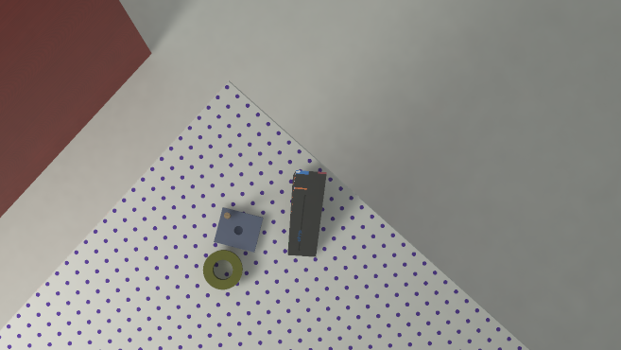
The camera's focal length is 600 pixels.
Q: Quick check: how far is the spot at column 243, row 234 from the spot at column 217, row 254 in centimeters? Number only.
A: 5
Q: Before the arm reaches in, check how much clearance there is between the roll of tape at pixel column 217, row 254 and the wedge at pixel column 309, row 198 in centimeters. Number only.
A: 7
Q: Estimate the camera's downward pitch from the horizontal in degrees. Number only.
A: 83
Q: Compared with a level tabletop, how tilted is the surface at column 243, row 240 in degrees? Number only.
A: 0
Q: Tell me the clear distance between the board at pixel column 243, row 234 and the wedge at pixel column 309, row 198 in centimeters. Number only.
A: 4
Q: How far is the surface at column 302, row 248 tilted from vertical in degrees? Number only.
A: 58
